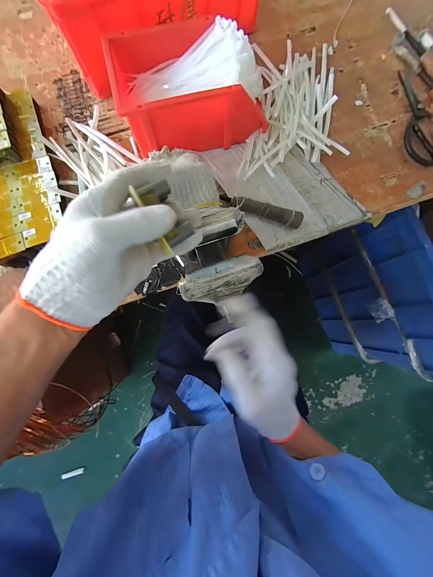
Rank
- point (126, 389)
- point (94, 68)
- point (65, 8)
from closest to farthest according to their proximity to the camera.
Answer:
point (65, 8) → point (94, 68) → point (126, 389)

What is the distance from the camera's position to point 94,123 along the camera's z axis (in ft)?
1.41

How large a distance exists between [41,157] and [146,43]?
0.27m

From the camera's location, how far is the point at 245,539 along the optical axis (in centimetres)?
18.6

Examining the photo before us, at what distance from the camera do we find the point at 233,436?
11.92 inches

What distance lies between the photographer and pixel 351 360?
1176 mm

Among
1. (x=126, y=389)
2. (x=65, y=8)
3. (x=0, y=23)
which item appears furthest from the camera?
(x=126, y=389)

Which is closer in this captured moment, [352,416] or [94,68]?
[94,68]

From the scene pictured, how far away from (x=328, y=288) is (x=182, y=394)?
0.81 m

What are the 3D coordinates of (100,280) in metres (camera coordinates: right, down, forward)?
(-0.089, -0.006, 0.170)

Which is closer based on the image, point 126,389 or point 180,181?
point 180,181

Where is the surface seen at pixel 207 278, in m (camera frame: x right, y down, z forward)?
(-0.011, -0.012, 0.271)

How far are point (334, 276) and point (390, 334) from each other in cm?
30.2

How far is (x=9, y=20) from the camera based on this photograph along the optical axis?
0.50 meters

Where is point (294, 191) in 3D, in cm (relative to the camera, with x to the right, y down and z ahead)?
(15.2, -18.9, 42.7)

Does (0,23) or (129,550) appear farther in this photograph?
(0,23)

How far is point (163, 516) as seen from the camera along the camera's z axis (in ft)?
0.82

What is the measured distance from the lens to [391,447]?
44.64 inches

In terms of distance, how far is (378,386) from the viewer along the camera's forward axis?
3.845 feet

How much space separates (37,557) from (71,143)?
60.0cm

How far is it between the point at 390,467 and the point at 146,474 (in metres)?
1.43

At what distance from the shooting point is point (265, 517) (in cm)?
22.3

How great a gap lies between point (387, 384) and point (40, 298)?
1.53 m
